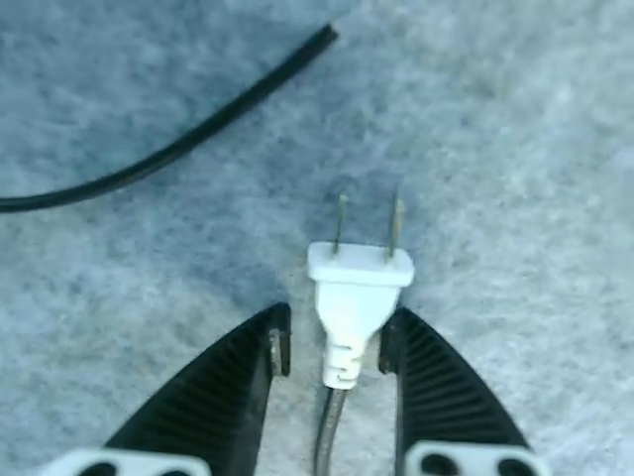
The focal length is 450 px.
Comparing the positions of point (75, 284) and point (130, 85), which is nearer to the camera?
point (130, 85)

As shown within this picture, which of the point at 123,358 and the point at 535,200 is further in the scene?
the point at 123,358

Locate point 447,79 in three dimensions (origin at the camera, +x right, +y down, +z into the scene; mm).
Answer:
(24, -32, 91)

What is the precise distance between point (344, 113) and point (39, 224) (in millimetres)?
78

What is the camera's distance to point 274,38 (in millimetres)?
88

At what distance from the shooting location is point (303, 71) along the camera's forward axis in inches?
3.57

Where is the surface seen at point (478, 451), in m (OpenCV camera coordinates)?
(0.026, 0.036, 0.077)

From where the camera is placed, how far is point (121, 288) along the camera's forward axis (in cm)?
11.6

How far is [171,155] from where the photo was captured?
0.098 metres

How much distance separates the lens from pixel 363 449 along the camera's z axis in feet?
0.469

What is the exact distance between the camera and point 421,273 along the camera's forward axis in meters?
0.112

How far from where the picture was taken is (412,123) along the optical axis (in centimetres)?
9.5

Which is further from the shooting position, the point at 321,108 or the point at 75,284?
the point at 75,284

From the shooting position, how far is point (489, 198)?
0.102 metres

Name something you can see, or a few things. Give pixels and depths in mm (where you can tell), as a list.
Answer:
- two-prong plug (356,288): 102 mm
- black cord (169,149)

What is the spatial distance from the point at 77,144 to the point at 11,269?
0.042 meters
